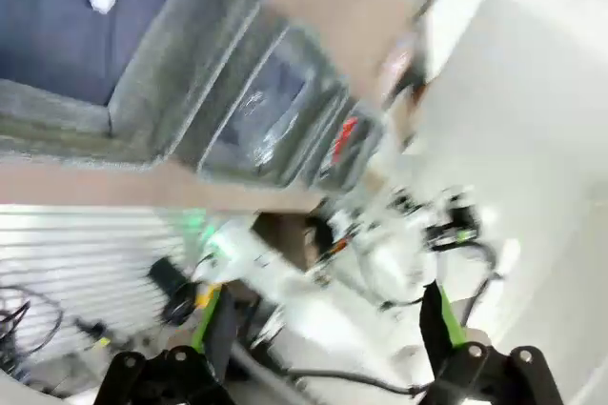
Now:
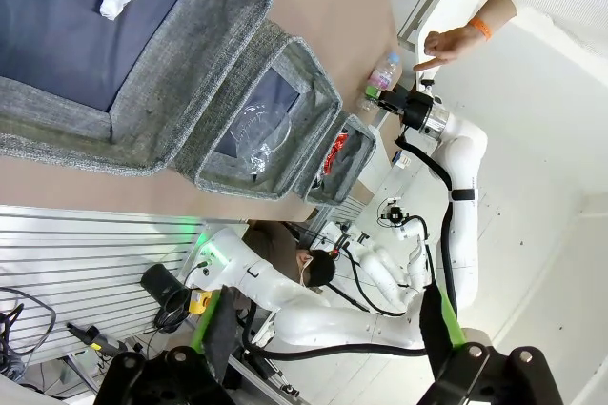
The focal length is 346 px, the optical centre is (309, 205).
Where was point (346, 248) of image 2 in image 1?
[356, 236]
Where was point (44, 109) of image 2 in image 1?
[39, 107]
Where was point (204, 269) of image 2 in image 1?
[211, 261]
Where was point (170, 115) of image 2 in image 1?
[169, 107]
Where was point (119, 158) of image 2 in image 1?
[118, 153]
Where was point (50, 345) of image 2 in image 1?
[58, 341]
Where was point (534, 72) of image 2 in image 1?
[542, 57]
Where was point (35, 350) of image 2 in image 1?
[43, 346]
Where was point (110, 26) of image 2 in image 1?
[103, 19]
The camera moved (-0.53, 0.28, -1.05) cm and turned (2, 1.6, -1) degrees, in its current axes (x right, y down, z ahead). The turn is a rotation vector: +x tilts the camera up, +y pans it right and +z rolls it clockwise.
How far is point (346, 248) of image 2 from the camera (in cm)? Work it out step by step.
Match in image 1: (356, 236)
Lens distortion: small
With the camera's turn undone = (356, 236) rotated by (-2, -1.6, 1) degrees = (346, 249)
Parallax in y = 249 - 248 = 1 px, too small to triangulate
Estimated depth ≈ 206.7 cm
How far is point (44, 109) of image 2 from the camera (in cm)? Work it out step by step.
Match in image 1: (39, 107)
Lens distortion: too large to triangulate
Estimated depth ≈ 23.7 cm
